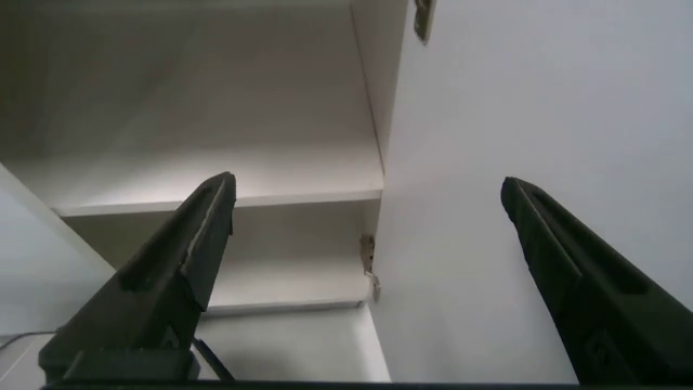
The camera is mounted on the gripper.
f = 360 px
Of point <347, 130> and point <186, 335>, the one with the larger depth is point <347, 130>.
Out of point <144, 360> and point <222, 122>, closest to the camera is point <144, 360>.
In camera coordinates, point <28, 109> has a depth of 48.5 cm.
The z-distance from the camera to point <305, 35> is 62.3 cm.
